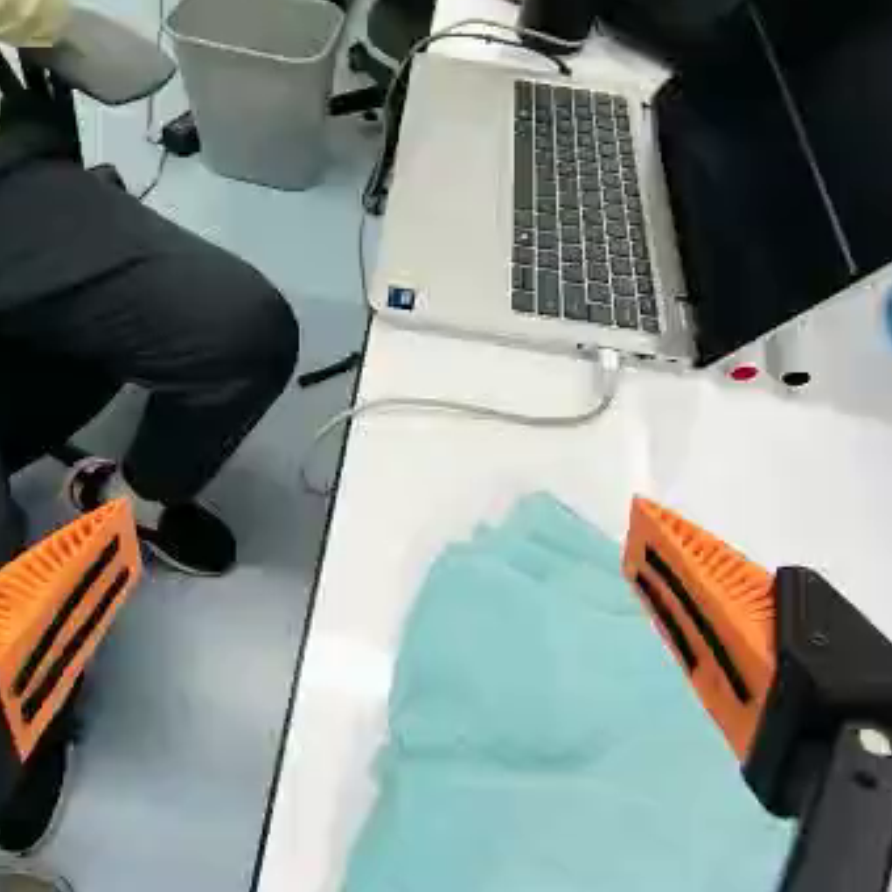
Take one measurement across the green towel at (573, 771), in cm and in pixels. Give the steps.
Real size ~ 17.2 cm
Endpoints: (389, 726), (779, 822)
Apparent size = sqrt((779 - 389)**2 + (822 - 726)**2) = 402 px
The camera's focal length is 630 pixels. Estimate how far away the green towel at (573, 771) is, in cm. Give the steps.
Distance from the camera = focal length * real size / apparent size = 630 * 17.2 / 402 = 27.0 cm
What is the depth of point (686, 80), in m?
0.539
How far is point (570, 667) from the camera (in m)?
0.296
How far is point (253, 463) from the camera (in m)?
1.187
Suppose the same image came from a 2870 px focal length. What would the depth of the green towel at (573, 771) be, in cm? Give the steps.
Distance from the camera = focal length * real size / apparent size = 2870 * 17.2 / 402 = 122.8 cm
